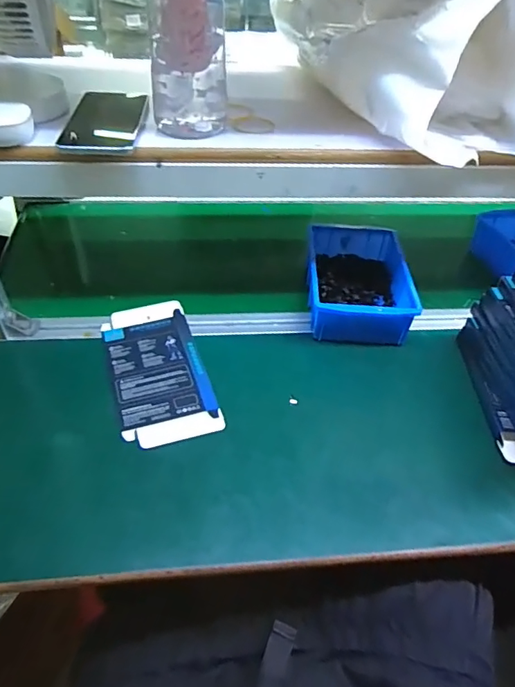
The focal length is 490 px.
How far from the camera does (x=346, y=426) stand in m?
0.563

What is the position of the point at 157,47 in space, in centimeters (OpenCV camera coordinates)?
(-9.9, -29.1, 48.2)

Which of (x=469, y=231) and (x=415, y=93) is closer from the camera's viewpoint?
(x=415, y=93)

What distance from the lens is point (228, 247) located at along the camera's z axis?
89.8cm

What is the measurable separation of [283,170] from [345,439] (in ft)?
1.000

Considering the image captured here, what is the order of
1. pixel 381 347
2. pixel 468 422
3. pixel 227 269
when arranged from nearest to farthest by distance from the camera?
pixel 468 422 < pixel 381 347 < pixel 227 269

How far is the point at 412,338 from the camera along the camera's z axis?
0.657 m

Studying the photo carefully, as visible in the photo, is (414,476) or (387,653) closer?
(387,653)

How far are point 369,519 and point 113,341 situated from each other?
370 millimetres

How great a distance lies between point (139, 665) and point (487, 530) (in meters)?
0.364

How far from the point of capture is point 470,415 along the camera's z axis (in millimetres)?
599

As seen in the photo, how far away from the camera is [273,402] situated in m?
0.566

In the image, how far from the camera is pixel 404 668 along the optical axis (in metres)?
0.462

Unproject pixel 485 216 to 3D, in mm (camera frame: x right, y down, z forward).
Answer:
(380, -212, 815)

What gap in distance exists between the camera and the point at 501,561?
934 mm

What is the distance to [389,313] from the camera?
61.2 cm

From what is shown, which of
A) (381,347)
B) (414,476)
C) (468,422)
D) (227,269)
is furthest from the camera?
(227,269)

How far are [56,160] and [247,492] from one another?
39.1 centimetres

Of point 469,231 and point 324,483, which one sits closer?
point 324,483

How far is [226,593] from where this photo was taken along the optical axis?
0.527 meters

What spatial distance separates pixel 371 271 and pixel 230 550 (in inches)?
19.35

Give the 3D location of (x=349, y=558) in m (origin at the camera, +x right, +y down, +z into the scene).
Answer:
(0.085, 0.197, 0.448)

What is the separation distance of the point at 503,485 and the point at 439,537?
9.6cm
